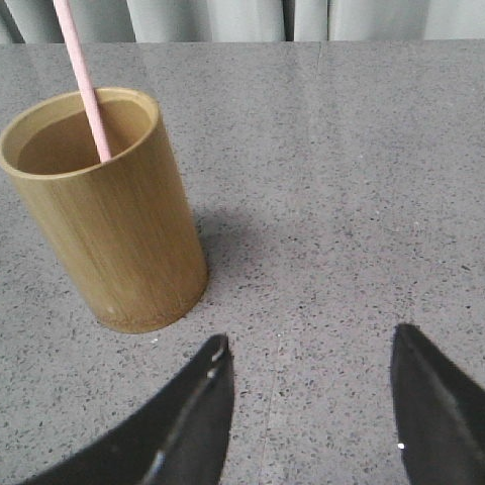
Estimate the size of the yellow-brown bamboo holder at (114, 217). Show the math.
Actual span ≈ 14.6 cm
Edge pixels: (56, 97), (187, 310)
Span in the image = √((187 - 56)² + (310 - 97)²) = 250 px
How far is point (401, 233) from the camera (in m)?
0.369
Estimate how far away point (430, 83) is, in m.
0.522
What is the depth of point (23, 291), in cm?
34.5
